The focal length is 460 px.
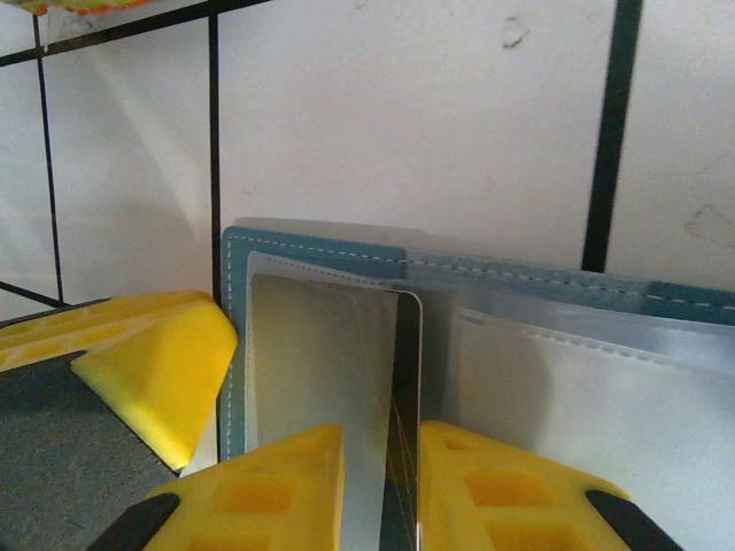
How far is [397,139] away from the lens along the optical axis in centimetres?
9.7

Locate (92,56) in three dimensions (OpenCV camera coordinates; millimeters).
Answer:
(-94, -76, 154)

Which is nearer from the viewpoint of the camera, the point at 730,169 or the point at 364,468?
the point at 730,169

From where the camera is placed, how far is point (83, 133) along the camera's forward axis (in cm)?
16.3

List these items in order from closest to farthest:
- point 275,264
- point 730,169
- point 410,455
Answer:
point 730,169, point 410,455, point 275,264

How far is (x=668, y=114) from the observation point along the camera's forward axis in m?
0.07

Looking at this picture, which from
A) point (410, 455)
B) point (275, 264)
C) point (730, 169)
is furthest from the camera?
point (275, 264)

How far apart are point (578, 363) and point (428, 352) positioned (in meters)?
0.03

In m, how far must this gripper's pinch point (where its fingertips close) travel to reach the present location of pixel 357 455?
0.02

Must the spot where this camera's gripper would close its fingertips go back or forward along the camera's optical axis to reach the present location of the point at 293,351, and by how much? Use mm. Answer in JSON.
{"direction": "forward", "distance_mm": 25}

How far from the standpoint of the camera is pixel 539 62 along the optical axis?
8.0cm

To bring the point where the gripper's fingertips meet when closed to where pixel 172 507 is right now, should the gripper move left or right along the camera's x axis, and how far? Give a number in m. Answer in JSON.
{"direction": "left", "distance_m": 0.029}

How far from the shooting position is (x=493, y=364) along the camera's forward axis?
0.293 ft

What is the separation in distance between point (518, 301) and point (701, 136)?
1.52 inches

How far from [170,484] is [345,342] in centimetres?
5.0

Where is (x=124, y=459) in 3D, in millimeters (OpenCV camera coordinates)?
(-52, 38, 96)

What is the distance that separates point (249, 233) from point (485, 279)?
0.07m

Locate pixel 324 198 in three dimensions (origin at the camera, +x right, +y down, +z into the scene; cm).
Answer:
(-1.0, -2.0, 10.9)

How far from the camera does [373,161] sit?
3.97 inches

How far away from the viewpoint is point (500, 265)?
3.45 inches

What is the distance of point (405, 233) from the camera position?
9.9 cm

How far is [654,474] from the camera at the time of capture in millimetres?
76

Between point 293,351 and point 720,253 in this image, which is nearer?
point 720,253

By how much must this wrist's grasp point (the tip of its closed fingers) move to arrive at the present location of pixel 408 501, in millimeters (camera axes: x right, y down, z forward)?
(7, 15, 7)

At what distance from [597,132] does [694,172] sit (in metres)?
0.02

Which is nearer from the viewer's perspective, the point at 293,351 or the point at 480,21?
the point at 480,21
